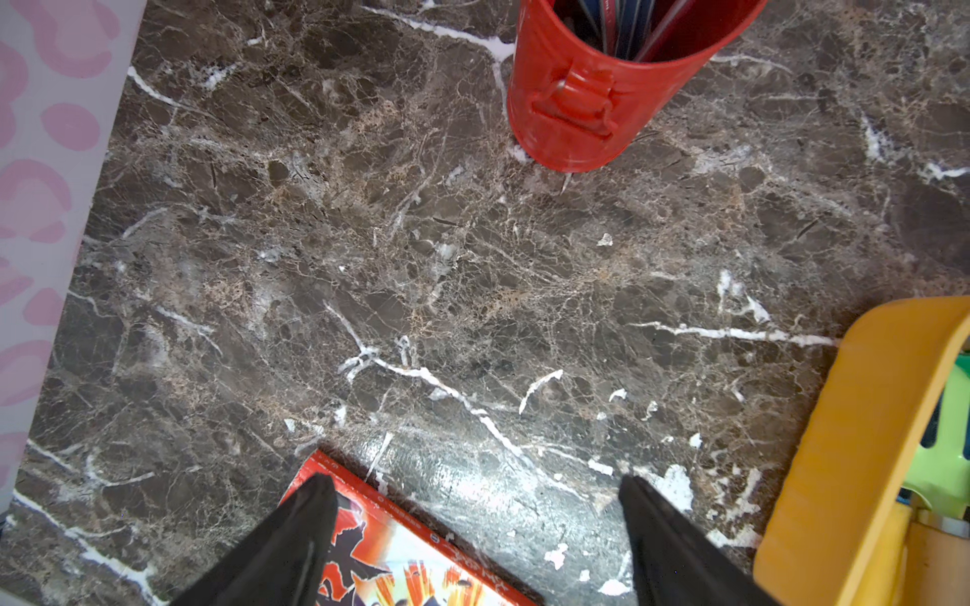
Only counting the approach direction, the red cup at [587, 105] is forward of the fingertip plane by 10.0 centimetres.
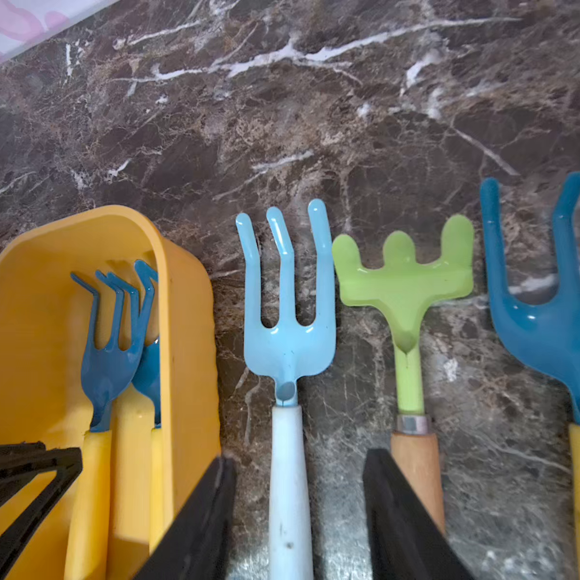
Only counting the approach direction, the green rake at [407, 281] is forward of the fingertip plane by 10.6 centimetres.
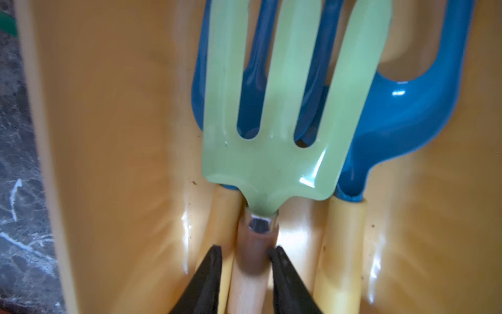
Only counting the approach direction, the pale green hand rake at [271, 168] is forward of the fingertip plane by 1.6 centimetres.
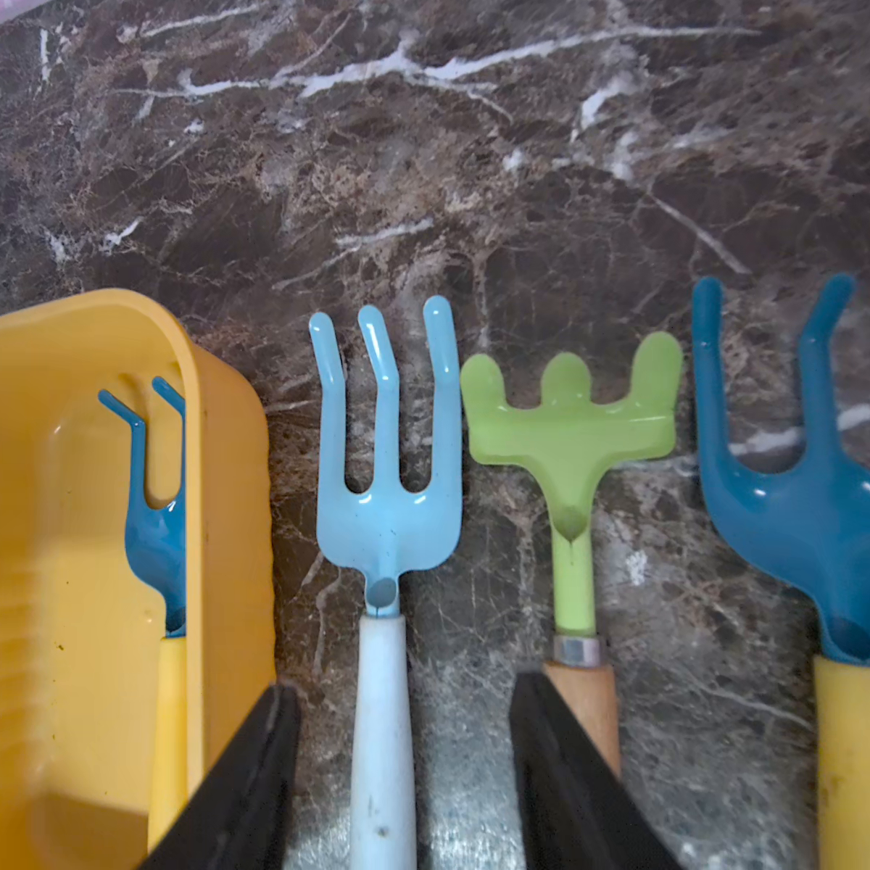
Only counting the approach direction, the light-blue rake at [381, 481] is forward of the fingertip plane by 11.1 centimetres.
